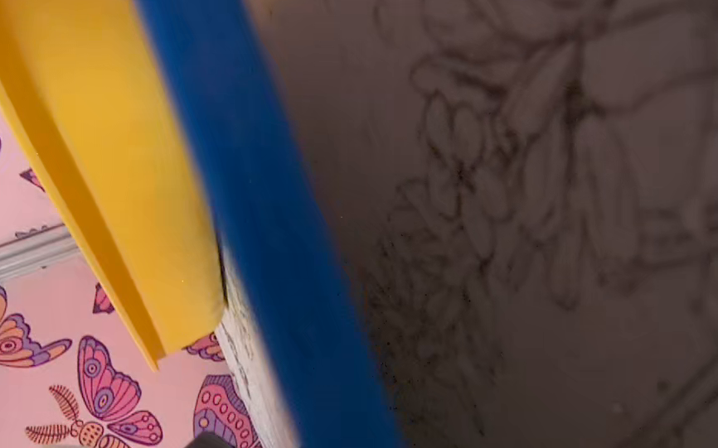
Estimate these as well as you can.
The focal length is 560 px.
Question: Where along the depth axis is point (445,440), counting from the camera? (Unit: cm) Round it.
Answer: 13

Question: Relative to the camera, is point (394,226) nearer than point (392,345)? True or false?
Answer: true

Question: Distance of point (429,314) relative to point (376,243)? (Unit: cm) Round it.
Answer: 2

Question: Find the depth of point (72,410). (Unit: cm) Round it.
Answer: 70

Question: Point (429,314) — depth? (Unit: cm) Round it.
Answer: 11

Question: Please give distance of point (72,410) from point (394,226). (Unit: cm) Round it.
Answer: 74

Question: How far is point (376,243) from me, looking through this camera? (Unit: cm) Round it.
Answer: 13

